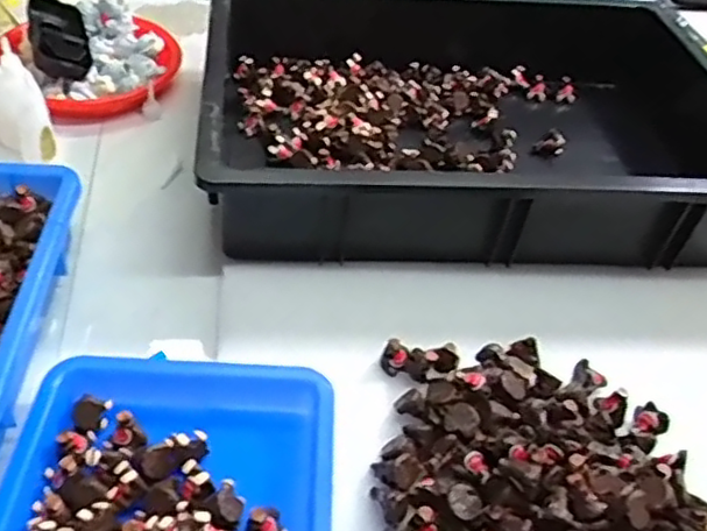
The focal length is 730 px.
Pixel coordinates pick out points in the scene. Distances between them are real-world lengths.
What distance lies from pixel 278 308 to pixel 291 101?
252mm

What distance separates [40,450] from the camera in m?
0.401

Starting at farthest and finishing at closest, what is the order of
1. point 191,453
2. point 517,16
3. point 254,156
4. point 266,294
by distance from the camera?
point 517,16
point 254,156
point 266,294
point 191,453

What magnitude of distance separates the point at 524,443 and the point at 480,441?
2.5 cm

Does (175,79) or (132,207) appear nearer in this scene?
(132,207)

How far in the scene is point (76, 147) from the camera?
2.013ft

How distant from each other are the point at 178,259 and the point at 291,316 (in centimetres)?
10.3

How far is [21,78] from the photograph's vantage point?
22.16 inches

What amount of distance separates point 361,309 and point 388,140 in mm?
204

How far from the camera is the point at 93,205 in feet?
1.870

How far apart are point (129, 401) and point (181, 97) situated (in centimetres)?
34.8

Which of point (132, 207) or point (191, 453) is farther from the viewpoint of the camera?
point (132, 207)

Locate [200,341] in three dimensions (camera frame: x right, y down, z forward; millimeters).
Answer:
(-104, 51, 488)

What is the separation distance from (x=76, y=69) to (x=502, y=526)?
50.5 centimetres

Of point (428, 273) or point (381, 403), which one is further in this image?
point (428, 273)

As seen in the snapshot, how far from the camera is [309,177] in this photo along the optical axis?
0.485 metres

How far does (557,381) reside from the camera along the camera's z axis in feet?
1.582

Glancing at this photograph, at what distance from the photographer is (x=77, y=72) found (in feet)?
2.054

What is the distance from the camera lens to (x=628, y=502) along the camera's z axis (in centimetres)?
41.6

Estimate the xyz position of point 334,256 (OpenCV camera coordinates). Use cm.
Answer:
(-1.4, -0.7, 52.6)

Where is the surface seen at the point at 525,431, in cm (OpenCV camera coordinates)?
(9.8, 9.5, 43.3)

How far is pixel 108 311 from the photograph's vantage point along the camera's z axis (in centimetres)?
50.9

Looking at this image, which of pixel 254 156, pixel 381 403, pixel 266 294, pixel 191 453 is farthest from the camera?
pixel 254 156
